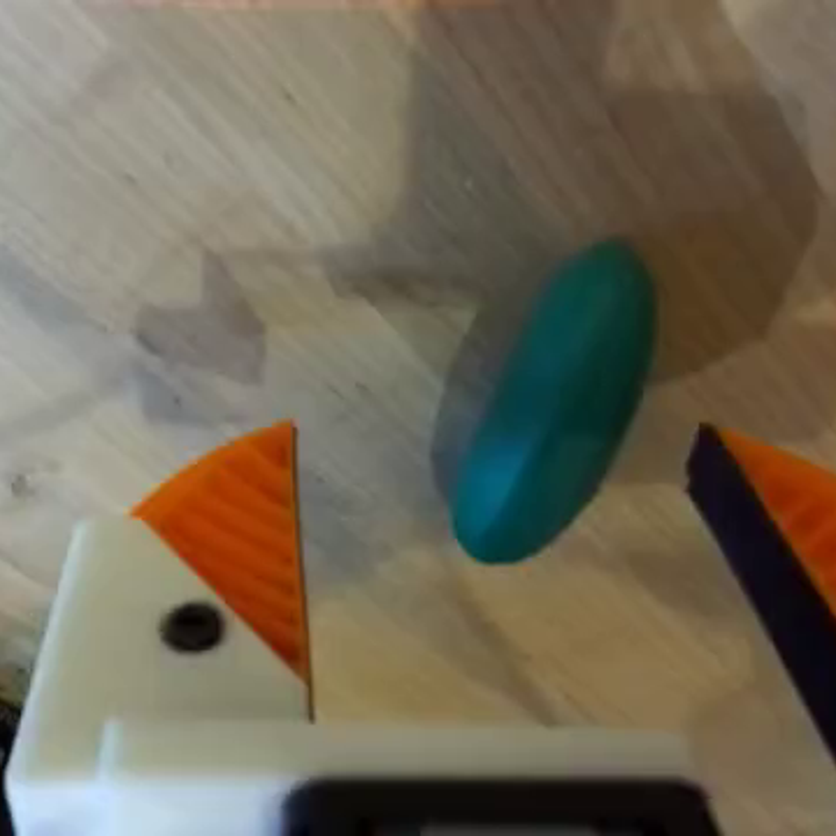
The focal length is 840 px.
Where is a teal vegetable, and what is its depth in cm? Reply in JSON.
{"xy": [553, 400], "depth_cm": 18.9}
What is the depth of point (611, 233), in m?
0.194
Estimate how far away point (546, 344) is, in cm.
18.6
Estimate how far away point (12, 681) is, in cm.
29.5
